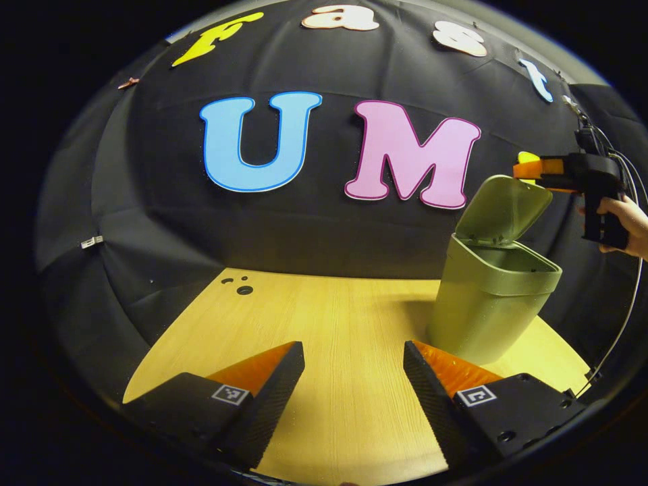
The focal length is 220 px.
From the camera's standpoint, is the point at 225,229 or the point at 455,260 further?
the point at 225,229

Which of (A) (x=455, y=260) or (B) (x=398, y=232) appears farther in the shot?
(B) (x=398, y=232)

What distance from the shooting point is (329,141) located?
46.3 centimetres

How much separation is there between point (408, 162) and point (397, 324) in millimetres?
466

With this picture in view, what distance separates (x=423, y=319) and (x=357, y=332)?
0.189 metres

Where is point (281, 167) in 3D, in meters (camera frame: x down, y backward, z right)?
(-0.207, -0.492, -0.107)

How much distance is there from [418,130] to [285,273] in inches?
25.20

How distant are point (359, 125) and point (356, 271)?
476mm

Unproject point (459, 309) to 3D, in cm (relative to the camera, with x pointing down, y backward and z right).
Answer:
(13.5, -31.2, 23.7)

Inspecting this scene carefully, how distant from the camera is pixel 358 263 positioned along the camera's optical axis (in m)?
0.653

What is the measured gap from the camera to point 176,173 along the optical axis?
0.501 m

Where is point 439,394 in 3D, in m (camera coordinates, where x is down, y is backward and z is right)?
(0.080, -0.065, 0.050)

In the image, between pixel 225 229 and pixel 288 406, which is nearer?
pixel 288 406

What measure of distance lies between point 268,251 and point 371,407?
1.805ft

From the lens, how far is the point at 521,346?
31.8cm

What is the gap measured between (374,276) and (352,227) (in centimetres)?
21.2

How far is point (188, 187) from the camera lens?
527 millimetres

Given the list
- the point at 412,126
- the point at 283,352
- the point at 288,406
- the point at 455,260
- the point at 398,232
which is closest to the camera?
the point at 283,352

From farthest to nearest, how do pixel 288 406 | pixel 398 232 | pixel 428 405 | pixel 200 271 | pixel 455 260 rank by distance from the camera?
pixel 200 271 > pixel 398 232 > pixel 455 260 > pixel 288 406 > pixel 428 405

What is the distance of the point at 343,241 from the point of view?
613 millimetres

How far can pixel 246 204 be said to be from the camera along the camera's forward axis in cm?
56.4

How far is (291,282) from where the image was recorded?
2.245 feet

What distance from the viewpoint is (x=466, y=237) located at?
37.8 centimetres
